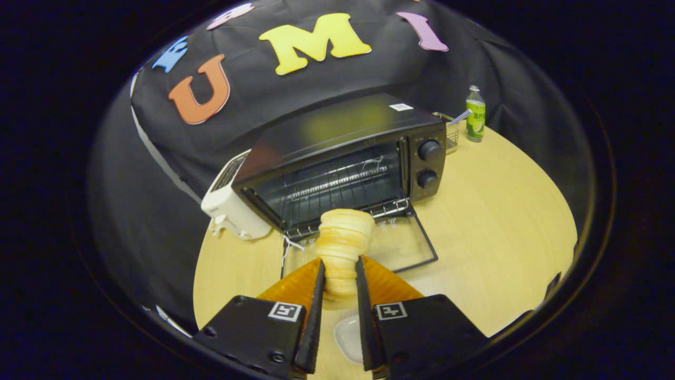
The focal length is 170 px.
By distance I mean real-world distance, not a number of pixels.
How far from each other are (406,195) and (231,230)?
0.385m

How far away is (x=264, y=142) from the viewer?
0.947 ft

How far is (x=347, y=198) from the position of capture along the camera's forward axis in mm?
341

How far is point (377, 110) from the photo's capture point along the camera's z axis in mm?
258

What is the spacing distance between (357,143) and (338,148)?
24 mm

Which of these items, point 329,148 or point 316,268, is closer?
point 316,268

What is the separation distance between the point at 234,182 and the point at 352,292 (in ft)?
0.732

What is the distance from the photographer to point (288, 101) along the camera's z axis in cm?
48.9

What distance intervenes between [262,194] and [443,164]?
1.004 feet

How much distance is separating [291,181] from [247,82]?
1.542 feet

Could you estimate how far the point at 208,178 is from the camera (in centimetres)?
60.6

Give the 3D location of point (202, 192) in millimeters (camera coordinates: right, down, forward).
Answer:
(-721, -2, 646)

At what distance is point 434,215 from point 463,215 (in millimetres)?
64

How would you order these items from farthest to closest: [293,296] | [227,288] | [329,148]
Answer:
[227,288], [329,148], [293,296]

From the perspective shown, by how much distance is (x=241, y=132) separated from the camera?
519 millimetres

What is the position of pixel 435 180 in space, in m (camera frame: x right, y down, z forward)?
(0.155, -0.023, 0.250)

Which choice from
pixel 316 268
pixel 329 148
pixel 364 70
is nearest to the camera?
pixel 316 268

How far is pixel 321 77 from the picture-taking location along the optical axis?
45.1 centimetres

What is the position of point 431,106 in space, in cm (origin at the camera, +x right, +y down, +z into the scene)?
(38.8, -43.3, 57.1)

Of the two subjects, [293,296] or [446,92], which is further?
[446,92]

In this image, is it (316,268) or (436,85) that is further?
(436,85)

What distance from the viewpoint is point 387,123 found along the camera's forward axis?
0.690ft

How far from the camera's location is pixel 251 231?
0.338 meters
